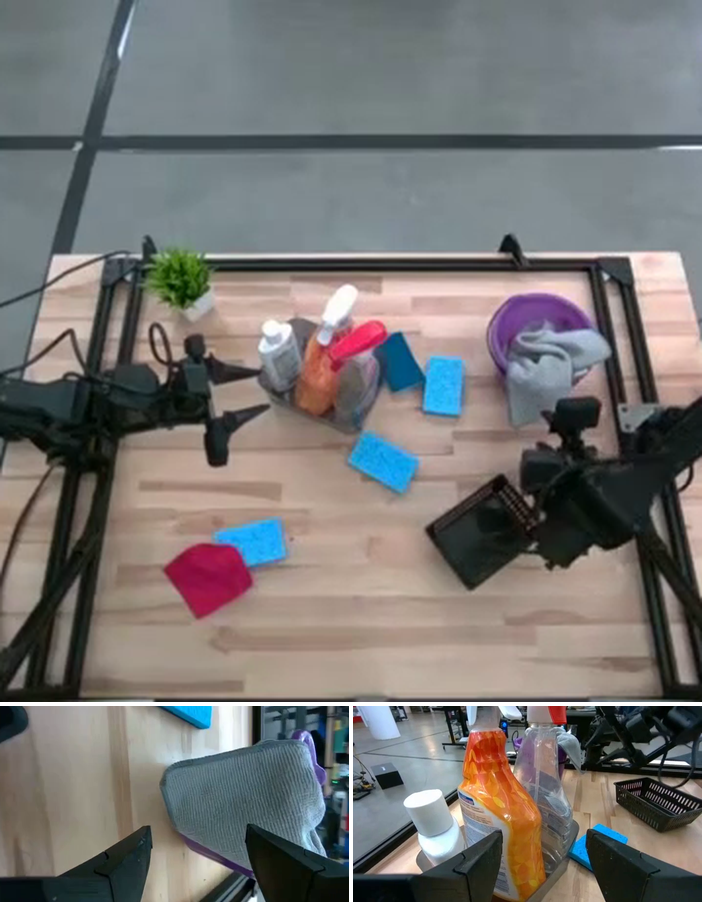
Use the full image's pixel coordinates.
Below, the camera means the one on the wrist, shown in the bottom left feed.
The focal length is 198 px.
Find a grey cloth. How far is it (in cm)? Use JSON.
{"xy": [245, 801], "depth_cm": 13.3}
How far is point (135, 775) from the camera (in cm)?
20.7
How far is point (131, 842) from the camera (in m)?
0.083
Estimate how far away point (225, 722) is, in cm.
33.0
